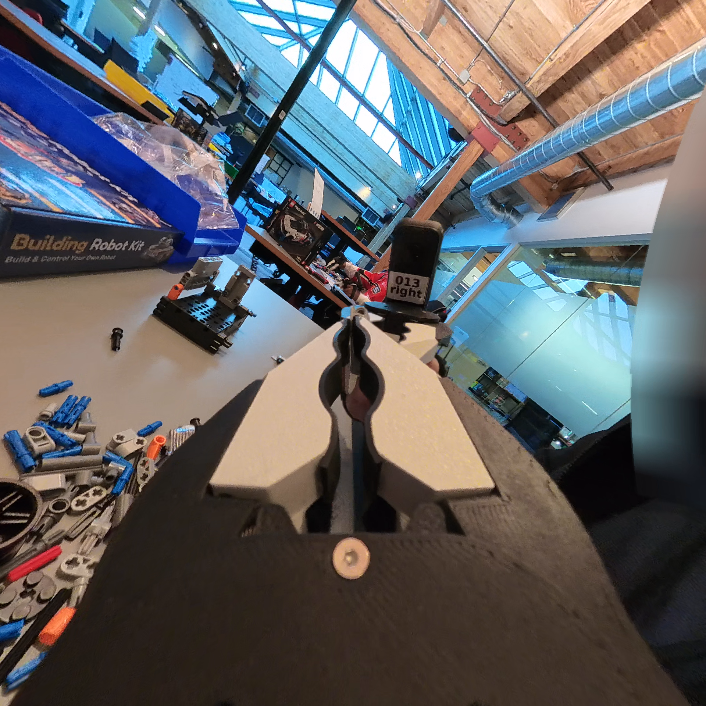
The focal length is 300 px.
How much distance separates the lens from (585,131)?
6.932ft

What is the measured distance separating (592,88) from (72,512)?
14.366ft

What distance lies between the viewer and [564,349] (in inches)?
91.85

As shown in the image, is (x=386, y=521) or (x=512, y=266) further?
(x=512, y=266)

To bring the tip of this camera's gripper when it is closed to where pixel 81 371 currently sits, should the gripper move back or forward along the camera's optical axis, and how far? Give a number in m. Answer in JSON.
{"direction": "forward", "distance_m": 0.054}

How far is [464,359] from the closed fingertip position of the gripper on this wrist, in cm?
427.6

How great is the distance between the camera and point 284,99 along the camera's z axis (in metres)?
1.324

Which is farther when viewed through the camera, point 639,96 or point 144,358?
point 639,96

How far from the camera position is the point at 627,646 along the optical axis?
0.043m

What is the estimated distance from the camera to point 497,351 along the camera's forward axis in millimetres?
3057

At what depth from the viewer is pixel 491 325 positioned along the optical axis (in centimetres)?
344.7

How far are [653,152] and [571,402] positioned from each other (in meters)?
2.629

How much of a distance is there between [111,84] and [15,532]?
8.660 feet

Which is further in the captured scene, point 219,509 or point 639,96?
point 639,96

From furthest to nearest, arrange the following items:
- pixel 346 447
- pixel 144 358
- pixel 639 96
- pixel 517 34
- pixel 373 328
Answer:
1. pixel 517 34
2. pixel 639 96
3. pixel 346 447
4. pixel 144 358
5. pixel 373 328

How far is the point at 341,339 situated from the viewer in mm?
119

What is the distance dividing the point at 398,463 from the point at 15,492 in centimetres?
16.2

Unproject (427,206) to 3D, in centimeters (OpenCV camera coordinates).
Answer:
(96.6, -190.1, 384.3)

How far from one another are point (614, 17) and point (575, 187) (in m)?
1.838

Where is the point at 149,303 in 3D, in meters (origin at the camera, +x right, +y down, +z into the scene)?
(-0.223, -0.054, 0.324)

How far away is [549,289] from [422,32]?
123.92 inches

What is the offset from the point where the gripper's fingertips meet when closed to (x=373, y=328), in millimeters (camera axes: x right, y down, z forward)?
(8, 5, -30)

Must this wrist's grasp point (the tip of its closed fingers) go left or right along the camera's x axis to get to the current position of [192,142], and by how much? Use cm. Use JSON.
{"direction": "left", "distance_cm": 26.7}

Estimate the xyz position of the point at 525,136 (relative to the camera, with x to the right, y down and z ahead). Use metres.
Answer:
(2.102, -2.631, 3.607)

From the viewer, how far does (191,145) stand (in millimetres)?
495

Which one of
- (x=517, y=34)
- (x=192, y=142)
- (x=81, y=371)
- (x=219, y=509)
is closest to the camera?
(x=219, y=509)

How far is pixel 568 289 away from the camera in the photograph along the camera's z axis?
13.191 ft
